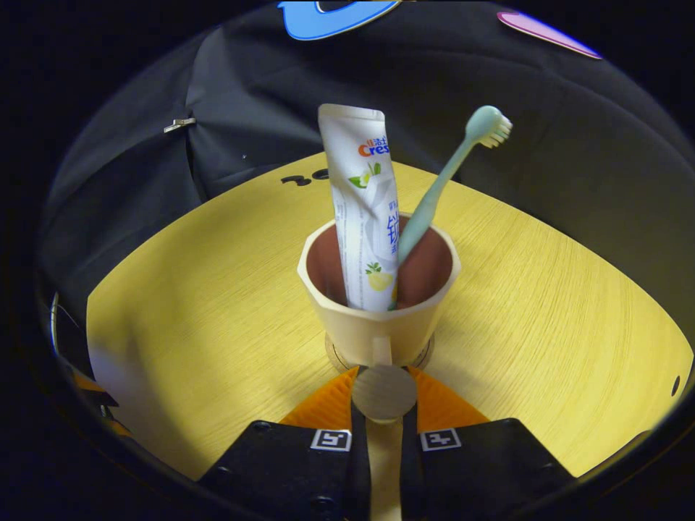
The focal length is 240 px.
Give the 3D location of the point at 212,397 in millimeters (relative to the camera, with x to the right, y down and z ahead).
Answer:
(-144, 151, 165)

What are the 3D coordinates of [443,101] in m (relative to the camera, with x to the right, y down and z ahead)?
(0.122, -0.258, 0.234)

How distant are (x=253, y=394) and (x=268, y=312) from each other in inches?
3.93

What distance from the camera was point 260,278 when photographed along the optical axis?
26.6 cm

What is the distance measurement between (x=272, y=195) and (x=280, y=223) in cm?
10.2

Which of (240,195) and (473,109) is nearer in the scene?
(473,109)

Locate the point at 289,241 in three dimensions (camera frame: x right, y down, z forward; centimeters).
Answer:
(-7.8, -2.9, 30.2)

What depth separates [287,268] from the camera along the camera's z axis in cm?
27.1

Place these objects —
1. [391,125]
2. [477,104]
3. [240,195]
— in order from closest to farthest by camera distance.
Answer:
[477,104]
[391,125]
[240,195]

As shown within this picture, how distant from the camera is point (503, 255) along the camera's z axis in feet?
0.744

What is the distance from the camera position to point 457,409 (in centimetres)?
7.3

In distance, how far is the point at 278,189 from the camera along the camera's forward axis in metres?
0.408

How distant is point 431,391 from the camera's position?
0.090m

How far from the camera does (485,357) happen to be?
0.154 meters

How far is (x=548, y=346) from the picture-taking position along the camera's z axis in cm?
14.2

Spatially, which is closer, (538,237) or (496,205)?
(538,237)

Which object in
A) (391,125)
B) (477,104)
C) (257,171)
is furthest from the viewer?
(257,171)

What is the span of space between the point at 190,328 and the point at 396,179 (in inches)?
16.34

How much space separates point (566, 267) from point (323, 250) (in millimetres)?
293

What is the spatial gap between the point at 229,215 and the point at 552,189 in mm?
500

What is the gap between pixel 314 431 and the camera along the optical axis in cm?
6.3

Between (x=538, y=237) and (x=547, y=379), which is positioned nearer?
(x=547, y=379)

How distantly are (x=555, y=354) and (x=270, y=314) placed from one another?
0.295 meters
